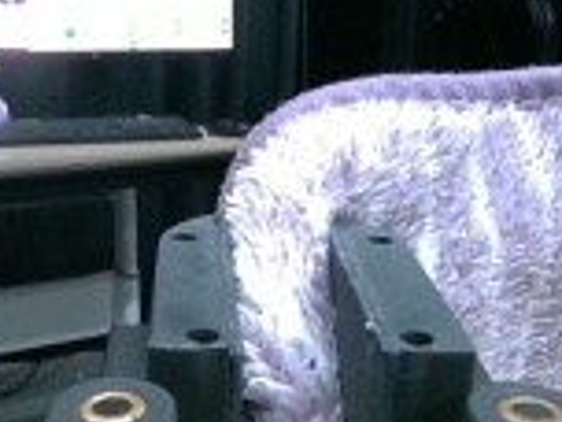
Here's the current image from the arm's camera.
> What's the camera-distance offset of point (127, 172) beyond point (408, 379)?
Roughly 1.16 m.
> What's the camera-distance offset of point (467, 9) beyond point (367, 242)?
Roughly 1.40 m.
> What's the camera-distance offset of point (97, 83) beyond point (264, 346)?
Roughly 1.93 m.
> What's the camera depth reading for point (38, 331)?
Point (38, 331) sits about 1.79 m away.
